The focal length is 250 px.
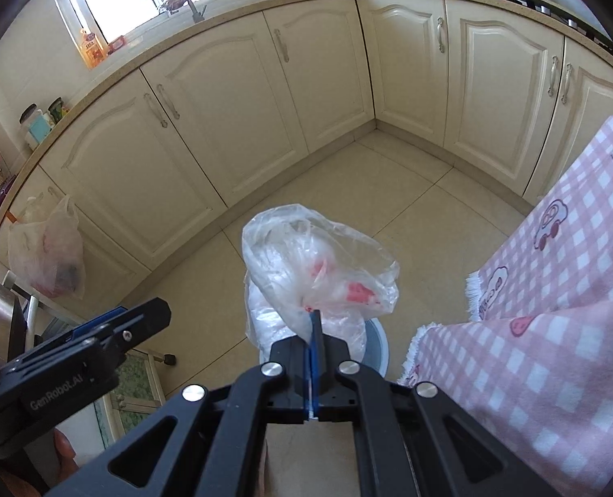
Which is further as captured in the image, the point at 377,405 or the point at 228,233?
the point at 228,233

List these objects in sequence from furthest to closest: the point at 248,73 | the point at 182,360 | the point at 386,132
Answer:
the point at 386,132
the point at 182,360
the point at 248,73

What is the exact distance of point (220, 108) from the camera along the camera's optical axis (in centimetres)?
69.6

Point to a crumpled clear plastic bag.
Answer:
(315,261)

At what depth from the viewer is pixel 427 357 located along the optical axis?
0.790 ft

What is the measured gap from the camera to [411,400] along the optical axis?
6.3cm

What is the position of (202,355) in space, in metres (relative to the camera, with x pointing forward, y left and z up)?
(0.745, 0.354, -0.363)

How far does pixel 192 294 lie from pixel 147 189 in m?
0.43

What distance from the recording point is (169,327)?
0.84 m

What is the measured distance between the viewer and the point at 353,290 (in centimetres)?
13.0

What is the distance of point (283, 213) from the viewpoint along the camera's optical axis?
0.15 metres

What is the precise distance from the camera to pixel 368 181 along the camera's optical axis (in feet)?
3.24

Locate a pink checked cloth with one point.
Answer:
(546,309)

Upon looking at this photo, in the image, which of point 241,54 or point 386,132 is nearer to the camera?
point 241,54

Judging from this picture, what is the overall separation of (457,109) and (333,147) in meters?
0.60

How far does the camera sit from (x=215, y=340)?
768 mm

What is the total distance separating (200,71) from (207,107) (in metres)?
0.13

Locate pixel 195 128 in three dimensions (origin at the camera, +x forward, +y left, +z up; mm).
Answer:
(692, 360, 395)

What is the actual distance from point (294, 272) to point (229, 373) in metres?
0.73
